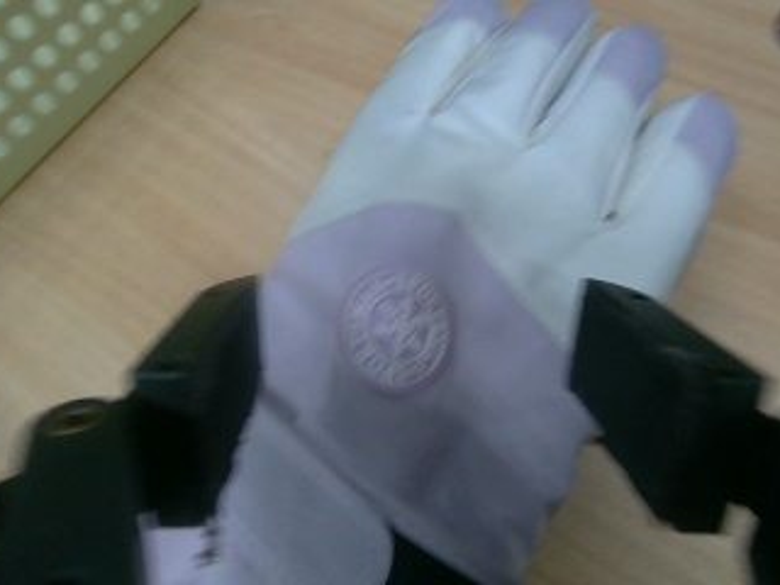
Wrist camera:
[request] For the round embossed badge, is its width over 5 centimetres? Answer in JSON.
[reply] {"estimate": false}
